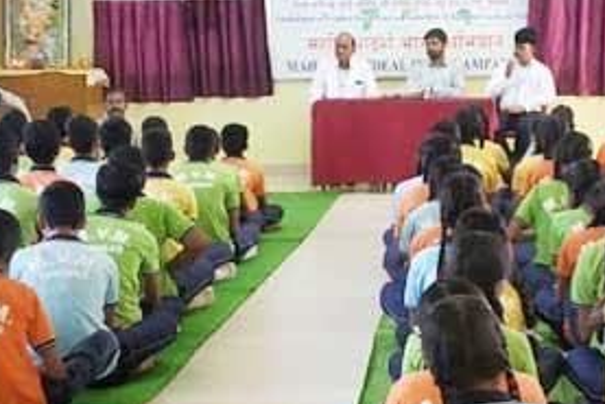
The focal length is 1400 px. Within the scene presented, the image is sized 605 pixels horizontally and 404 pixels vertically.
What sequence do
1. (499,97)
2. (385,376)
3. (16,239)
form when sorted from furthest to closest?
(499,97) > (385,376) > (16,239)

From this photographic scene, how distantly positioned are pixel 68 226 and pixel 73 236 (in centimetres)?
6

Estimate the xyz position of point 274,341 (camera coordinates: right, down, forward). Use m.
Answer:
(-0.13, 0.64, 6.34)

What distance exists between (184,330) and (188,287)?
0.26 meters

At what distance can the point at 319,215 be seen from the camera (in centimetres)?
1036

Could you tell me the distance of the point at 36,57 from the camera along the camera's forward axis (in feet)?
42.9

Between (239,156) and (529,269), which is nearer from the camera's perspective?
(529,269)

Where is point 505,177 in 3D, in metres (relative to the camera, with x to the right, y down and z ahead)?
(1.27, -0.15, 8.75)

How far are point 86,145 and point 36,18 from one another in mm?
5907

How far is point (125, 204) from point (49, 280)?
32.8 inches

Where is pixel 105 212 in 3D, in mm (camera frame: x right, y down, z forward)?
(-832, 46, 5907)

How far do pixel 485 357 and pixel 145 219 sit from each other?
3.79 metres

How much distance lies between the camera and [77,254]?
5149 millimetres

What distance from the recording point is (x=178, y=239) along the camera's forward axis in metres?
6.52

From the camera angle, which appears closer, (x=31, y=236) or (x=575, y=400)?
(x=575, y=400)

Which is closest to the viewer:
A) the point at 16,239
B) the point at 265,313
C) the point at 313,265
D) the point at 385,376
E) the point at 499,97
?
the point at 16,239

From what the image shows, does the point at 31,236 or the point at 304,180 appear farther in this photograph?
the point at 304,180

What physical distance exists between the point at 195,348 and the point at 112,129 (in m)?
2.17

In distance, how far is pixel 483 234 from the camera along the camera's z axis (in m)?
3.69

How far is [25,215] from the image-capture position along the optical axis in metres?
6.25

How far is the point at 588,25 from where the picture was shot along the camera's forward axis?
40.7 feet

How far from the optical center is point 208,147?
811cm

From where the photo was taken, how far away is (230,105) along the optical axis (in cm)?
1312
